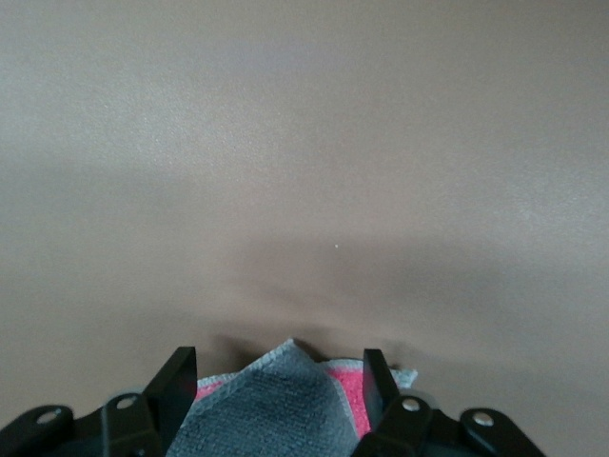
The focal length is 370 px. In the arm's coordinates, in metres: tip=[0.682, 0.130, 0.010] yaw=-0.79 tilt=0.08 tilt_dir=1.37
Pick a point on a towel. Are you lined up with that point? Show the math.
Towel: at (271, 408)
Where the gripper would land: (282, 363)
Gap right in the image ≈ -0.005 m
Gap up in the image ≈ -0.016 m
Image right, in the arm's axes = (cos(yaw), sin(yaw)) = (cos(-0.79), sin(-0.79)) = (0.704, -0.710)
Image up, in the arm's axes = (-sin(yaw), cos(yaw)) = (0.710, 0.704)
Move = gap right × image right + gap up × image up = -0.005 × (0.704, -0.710) + (-0.016) × (0.710, 0.704) = (-0.015, -0.008) m
Target = tip + move = (0.682, 0.130) + (-0.015, -0.008) = (0.667, 0.122) m
Length of the move = √((-0.015)² + (-0.008)²) = 0.017 m
Lined up (within 0.02 m)? 0.017 < 0.02, so yes
